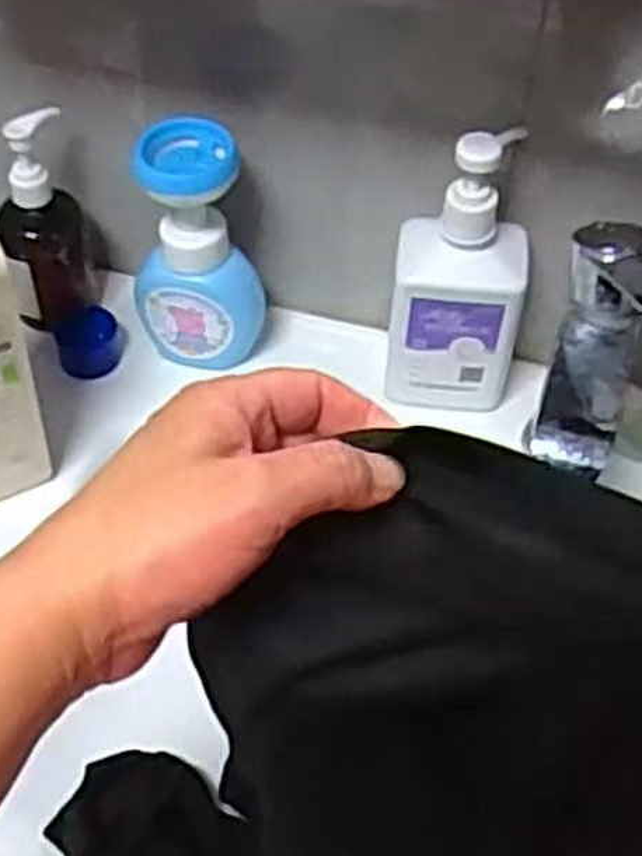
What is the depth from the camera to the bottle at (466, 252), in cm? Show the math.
Edge pixels: (476, 131), (447, 409)
Real size across the view ≈ 17.4 cm
Apparent size = √((476 − 447)² + (409 − 131)²) = 280 px
Focal length ≈ 1070 px
Distance = focal length × real size / apparent size = 1070 × 17.4 / 280 = 66.5 cm
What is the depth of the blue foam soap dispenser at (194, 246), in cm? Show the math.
Edge pixels: (165, 118), (214, 369)
Real size across the view ≈ 16.9 cm
Apparent size = √((214 − 165)² + (369 − 118)²) = 256 px
Distance = focal length × real size / apparent size = 1070 × 16.9 / 256 = 70.6 cm
